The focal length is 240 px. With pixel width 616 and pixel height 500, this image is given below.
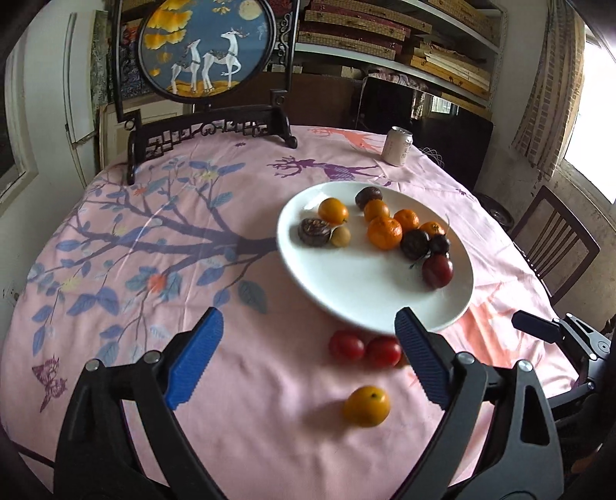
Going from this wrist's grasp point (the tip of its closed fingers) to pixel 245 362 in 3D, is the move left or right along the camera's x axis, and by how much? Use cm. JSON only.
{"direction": "left", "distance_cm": 5.3}

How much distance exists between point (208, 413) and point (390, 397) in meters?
0.154

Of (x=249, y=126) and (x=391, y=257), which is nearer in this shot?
(x=391, y=257)

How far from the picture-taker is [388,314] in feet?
0.740

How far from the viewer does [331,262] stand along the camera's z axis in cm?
26.9

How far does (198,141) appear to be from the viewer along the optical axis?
0.497m

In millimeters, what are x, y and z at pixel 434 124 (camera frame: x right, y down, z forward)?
(732, -689, 1099)

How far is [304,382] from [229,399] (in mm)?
65

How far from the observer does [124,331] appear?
17.0cm

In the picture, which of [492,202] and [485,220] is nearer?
[485,220]

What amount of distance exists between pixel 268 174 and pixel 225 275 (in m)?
0.218

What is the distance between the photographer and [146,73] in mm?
282

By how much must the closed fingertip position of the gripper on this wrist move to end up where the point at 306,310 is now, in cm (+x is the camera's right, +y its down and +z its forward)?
(-0.1, 3.1, 9.5)

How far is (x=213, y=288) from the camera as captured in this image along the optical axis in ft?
0.748

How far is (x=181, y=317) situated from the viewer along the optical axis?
19.8cm

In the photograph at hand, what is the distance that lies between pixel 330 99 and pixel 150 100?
0.967m

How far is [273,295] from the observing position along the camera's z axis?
0.769ft

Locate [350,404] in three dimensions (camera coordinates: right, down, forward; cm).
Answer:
(3.1, 11.8, 14.2)

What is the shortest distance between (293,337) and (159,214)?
0.265 metres

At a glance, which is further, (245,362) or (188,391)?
(245,362)

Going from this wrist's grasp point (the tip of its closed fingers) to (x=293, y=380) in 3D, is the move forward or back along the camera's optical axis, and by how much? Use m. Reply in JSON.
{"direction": "forward", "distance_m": 0.044}

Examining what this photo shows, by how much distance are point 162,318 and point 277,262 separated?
14.0 cm

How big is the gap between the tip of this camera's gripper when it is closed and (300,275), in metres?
0.091

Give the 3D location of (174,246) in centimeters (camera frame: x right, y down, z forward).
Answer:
(-16.7, 0.3, 26.2)

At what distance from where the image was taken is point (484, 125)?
3.489ft

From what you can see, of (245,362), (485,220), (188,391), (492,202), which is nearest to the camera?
(188,391)

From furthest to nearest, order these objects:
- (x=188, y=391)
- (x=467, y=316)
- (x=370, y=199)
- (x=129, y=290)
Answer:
(x=370, y=199) > (x=467, y=316) > (x=129, y=290) > (x=188, y=391)
